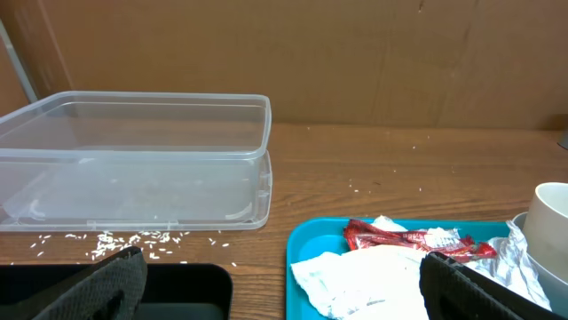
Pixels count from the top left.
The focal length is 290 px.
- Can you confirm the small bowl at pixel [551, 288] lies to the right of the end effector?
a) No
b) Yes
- b) Yes
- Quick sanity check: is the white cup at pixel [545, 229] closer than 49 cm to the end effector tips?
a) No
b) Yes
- b) Yes
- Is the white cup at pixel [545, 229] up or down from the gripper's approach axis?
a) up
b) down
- b) down
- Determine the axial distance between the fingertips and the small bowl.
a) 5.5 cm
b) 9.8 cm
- b) 9.8 cm
